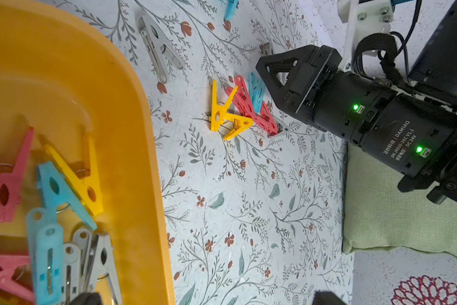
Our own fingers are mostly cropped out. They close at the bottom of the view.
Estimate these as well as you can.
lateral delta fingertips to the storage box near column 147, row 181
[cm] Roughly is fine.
left by 4
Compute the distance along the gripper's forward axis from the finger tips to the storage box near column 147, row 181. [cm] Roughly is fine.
7
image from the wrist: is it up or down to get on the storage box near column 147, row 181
up
